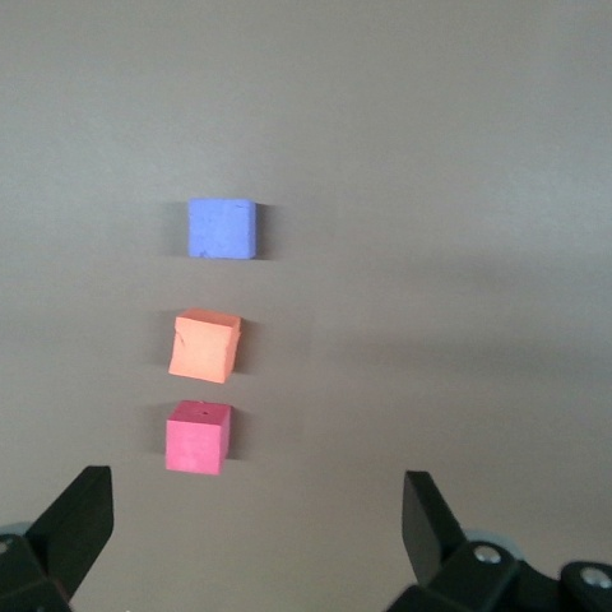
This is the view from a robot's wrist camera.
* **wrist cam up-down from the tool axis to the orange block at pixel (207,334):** up: 0.007 metres
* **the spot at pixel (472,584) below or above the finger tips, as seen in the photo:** below
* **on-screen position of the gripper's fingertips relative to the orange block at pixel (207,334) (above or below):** below
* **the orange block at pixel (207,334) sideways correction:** left: 0.076 metres
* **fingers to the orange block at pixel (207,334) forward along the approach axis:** 0.355 metres
